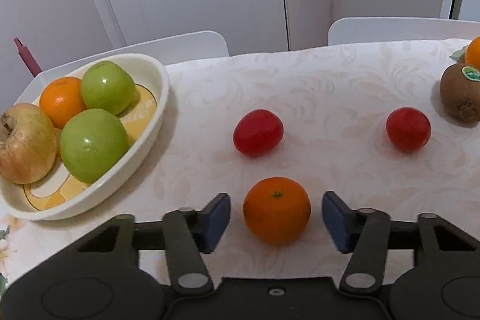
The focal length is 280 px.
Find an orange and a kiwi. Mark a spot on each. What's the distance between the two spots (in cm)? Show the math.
Orange: pixel (277, 205), depth: about 14.1 cm
Kiwi: pixel (465, 92), depth: about 18.4 cm
Gap across the image: about 16.2 cm
Depth gap = 18.4 - 14.1 = 4.3 cm
Total distance = sqrt(gap across the image^2 + depth gap^2) = sqrt(16.2^2 + 4.3^2) = 16.8 cm
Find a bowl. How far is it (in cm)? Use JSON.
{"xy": [44, 196], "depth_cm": 17.8}
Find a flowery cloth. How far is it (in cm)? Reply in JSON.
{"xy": [334, 96], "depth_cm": 23.6}
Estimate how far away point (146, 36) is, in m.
1.149
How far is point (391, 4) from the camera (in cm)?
49.3
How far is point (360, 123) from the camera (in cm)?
21.3
